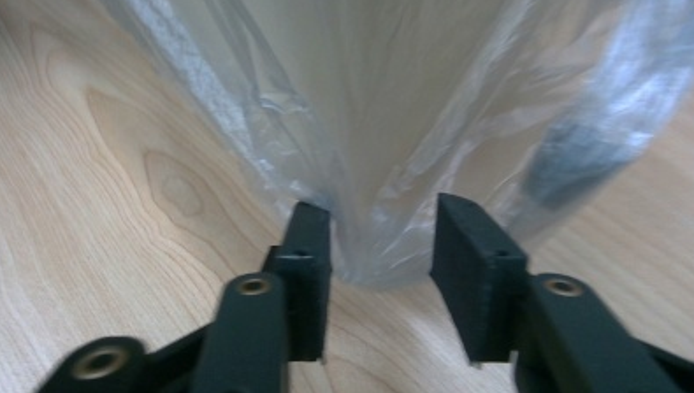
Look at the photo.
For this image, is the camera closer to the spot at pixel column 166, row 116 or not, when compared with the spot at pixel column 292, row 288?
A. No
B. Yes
A.
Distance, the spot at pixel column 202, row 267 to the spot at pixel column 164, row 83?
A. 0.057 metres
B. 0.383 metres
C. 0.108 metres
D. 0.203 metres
C.
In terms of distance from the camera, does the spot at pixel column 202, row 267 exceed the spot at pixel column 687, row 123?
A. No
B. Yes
A.
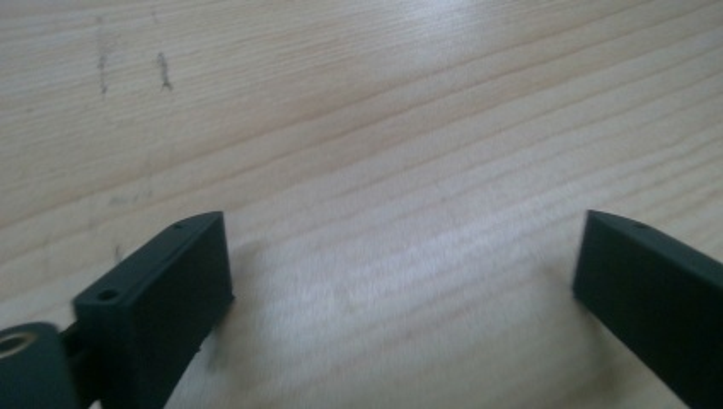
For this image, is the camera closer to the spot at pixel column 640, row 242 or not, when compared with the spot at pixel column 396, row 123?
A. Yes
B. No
A.
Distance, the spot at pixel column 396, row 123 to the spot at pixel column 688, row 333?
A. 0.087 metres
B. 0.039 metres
A.
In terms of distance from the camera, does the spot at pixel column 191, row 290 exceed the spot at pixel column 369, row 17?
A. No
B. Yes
A.
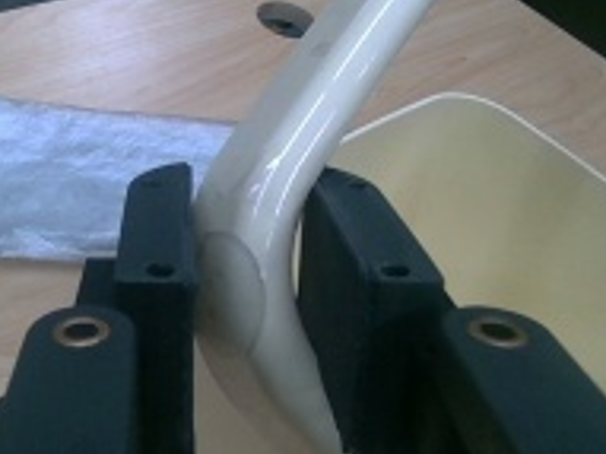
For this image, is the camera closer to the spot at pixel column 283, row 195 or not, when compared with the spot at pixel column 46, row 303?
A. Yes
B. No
A.
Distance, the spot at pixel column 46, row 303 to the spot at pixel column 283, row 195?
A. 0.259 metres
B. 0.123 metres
A.
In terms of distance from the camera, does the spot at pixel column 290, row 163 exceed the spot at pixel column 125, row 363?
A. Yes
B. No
A.
